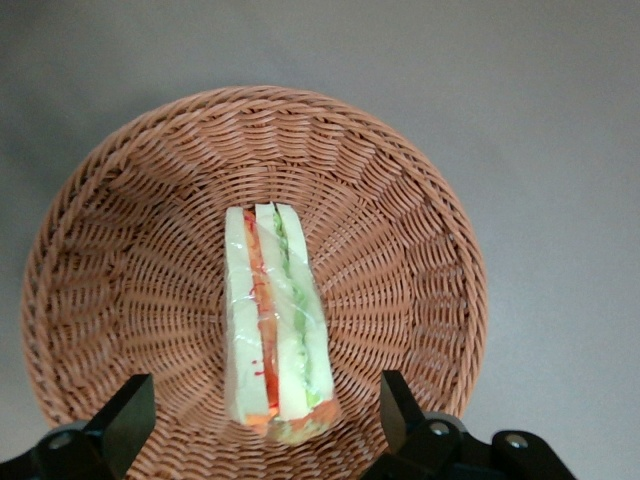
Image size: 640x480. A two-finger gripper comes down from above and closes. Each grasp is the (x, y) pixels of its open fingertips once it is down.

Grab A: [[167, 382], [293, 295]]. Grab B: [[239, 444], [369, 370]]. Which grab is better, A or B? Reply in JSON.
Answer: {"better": "B", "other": "slips"}

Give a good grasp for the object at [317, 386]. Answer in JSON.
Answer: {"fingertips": [[221, 313], [318, 448]]}

